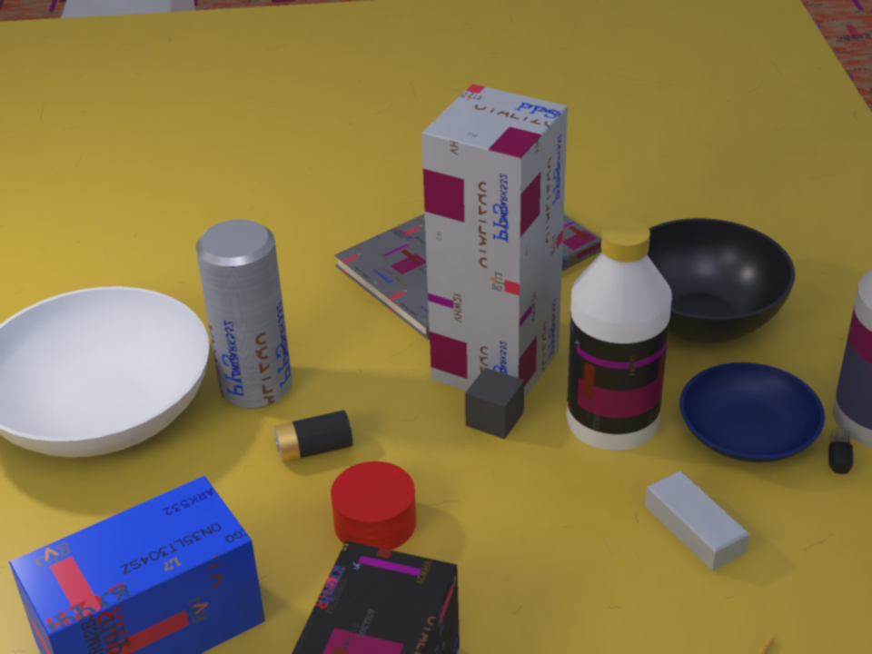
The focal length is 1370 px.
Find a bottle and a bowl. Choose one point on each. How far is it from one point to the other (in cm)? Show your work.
Bottle: at (618, 341), depth ~ 88.2 cm
Bowl: at (719, 277), depth ~ 107.6 cm
Difference across the image ~ 11.6 cm
Depth difference = 107.6 - 88.2 = 19.4 cm
Distance = sqrt(difference across the image**2 + depth difference**2) = sqrt(11.6**2 + 19.4**2) = 22.6 cm
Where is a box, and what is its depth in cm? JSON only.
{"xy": [145, 579], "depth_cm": 76.7}
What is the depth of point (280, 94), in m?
1.345
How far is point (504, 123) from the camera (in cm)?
88.0
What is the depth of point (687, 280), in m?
1.078
